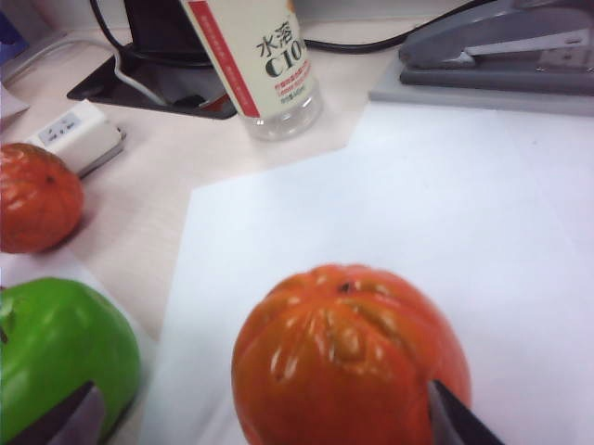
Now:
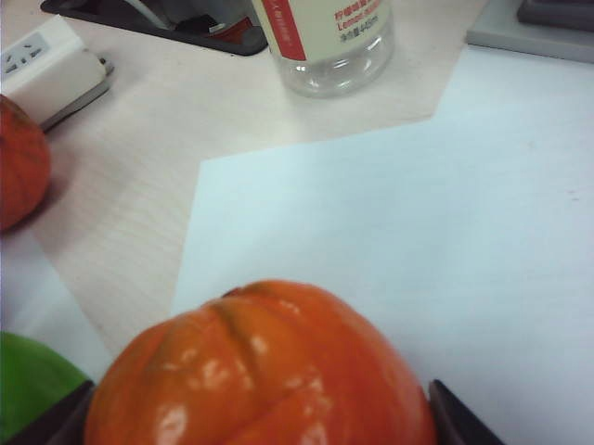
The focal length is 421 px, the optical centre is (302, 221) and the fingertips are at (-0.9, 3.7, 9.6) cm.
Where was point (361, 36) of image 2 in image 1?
[295, 99]
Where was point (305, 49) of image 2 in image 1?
[259, 109]
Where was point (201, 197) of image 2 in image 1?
[192, 212]
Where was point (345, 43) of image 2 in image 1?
[285, 104]
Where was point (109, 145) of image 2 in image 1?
[125, 185]
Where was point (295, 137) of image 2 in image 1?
[258, 168]
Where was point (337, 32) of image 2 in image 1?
[278, 98]
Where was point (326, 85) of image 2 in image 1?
[278, 133]
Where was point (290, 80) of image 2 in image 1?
[253, 131]
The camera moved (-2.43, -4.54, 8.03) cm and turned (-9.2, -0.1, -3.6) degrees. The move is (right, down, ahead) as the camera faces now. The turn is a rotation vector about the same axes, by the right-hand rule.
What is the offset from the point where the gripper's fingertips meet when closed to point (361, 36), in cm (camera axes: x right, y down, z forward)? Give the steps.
Match in image 1: (295, 99)
Lens distortion: small
With the camera's turn undone = (295, 99) rotated by (9.2, 0.1, 3.6) degrees = (306, 21)
Disparity in x = 306 − 361 = -55 px
Pixels from centre = 306 − 302 = 4 px
Depth = (focal length × move right − pixels from centre × move ahead) ÷ disparity = (421 × (-2.43) − 4 × 8.03) ÷ (-55) = (-1023.03 − 32.12) ÷ (-55) = -1055.15 ÷ (-55) = 19.2 cm
Right of the camera = (x − centre x) × depth ÷ focal length = (361 − 302) × 19.2 ÷ 421 = 2.7 cm
Down from the camera = (y − centre y) × depth ÷ focal length = (36 − 221) × 19.2 ÷ 421 = -8.4 cm
Offset = (right, down, depth) − fingertips = (2.7, -8.4, 19.2) − (-0.9, 3.7, 9.6) = (3.6, -12.1, 9.6) cm
Between the fingers? no
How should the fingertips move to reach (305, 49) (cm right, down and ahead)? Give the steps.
Match in image 1: (259, 109)
Lens distortion: small
With the camera's turn undone = (259, 109) rotated by (9.2, 0.1, 3.6) degrees = (267, 30)
Disparity in x = 267 − 305 = -38 px
Pixels from centre = 267 − 302 = -35 px
Depth = (focal length × move right − pixels from centre × move ahead) ÷ disparity = (421 × (-2.43) − (-35) × 8.03) ÷ (-38) = (-1023.03 − (-281.05)) ÷ (-38) = -741.98 ÷ (-38) = 19.5 cm
Right of the camera = (x − centre x) × depth ÷ focal length = (305 − 302) × 19.5 ÷ 421 = 0.1 cm
Down from the camera = (y − centre y) × depth ÷ focal length = (49 − 221) × 19.5 ÷ 421 = -8.0 cm
Offset = (right, down, depth) − fingertips = (0.1, -8.0, 19.5) − (-0.9, 3.7, 9.6) = (1.0, -11.7, 9.9) cm
Between the fingers? no
